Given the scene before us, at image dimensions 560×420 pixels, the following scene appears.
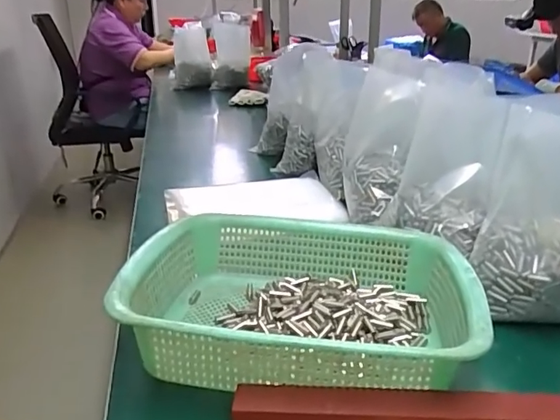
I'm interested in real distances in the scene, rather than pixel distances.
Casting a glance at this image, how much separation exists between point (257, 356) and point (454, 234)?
0.955ft

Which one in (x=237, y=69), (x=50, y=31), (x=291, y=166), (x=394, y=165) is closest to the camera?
(x=394, y=165)

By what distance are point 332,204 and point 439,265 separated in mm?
296

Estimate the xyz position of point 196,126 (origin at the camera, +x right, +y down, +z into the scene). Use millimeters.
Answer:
(-227, -230, 1360)

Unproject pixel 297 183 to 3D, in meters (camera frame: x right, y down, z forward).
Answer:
(0.031, -0.045, 0.822)

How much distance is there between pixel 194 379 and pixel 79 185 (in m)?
2.57

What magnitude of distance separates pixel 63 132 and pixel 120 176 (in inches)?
15.27

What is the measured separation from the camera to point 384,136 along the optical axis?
0.71 m

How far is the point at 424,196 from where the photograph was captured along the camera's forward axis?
1.956 ft

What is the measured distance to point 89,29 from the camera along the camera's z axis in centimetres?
236.0

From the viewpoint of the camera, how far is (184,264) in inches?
20.57

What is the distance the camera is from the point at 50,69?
7.229 ft

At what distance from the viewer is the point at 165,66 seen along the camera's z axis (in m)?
2.38

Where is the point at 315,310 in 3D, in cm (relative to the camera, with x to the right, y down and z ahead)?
(3.4, 9.3, 46.2)

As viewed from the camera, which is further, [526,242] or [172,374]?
[526,242]

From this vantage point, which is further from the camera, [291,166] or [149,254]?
[291,166]

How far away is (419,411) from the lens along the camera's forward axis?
13.61 inches

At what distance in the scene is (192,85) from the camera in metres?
1.81

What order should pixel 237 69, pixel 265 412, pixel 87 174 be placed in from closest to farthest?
pixel 265 412 → pixel 237 69 → pixel 87 174

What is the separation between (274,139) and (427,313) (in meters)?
0.59

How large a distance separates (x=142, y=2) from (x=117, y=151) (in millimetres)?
835

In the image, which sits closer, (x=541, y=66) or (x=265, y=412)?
(x=265, y=412)

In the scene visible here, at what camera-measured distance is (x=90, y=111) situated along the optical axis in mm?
2464
